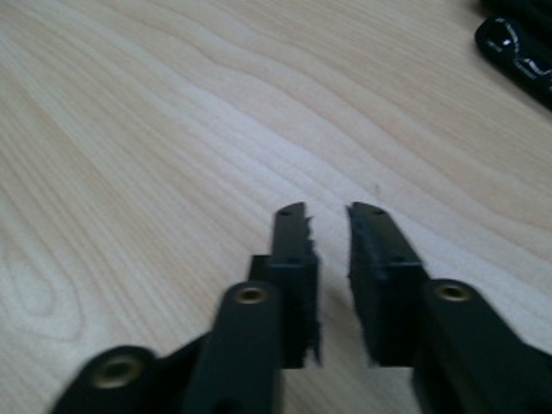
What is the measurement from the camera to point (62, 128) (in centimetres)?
15.9

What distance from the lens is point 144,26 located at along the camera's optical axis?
7.40 inches

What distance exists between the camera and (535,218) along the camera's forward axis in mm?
126

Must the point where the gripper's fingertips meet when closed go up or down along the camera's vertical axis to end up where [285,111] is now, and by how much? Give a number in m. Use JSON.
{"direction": "up", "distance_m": 0.046}

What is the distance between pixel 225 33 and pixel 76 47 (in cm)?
7.1

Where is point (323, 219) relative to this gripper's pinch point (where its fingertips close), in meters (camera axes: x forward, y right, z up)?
(0.020, 0.002, 0.002)

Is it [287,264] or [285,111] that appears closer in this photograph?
[287,264]

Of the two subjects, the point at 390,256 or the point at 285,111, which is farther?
the point at 285,111

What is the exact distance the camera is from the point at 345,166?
0.141m

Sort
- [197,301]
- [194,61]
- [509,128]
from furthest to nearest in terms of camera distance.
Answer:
[194,61]
[509,128]
[197,301]

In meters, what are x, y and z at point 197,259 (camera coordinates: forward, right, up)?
(0.128, -0.026, -0.018)

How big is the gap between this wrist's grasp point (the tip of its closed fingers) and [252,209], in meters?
0.034

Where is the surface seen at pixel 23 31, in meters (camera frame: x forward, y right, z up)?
(0.191, -0.125, 0.087)

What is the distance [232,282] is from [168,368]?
6.0 cm

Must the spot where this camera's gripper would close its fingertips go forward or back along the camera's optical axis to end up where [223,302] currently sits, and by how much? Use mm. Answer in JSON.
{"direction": "back", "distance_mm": 44}

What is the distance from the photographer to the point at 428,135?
0.478 ft

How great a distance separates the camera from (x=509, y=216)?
127 millimetres

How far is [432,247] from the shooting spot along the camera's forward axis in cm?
12.4

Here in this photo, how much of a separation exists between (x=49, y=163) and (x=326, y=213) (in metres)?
0.110

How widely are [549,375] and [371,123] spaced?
0.384 ft

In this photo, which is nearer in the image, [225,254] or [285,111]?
[225,254]

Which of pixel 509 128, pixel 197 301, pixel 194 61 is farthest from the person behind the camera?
pixel 194 61

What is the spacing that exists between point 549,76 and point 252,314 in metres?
0.156

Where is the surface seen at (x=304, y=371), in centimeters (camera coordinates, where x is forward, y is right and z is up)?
(10.9, 0.8, -4.8)

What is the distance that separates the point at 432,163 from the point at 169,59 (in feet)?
0.409

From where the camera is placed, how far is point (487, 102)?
0.151 metres

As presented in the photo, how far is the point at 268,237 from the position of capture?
13.0 centimetres
